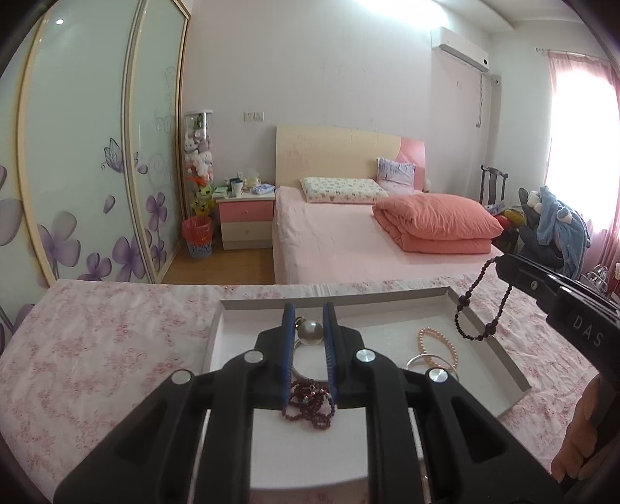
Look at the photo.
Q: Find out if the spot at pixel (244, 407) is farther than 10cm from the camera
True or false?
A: false
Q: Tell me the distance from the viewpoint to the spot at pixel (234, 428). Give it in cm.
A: Approximately 4.4cm.
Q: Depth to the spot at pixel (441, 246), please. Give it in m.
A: Roughly 1.098m from the viewpoint.
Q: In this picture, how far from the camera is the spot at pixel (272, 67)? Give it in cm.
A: 156.0cm.
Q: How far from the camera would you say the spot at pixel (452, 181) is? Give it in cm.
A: Somewhere near 233.9cm.
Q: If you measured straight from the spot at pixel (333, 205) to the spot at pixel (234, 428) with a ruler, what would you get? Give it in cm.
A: Best guess: 168.3cm.
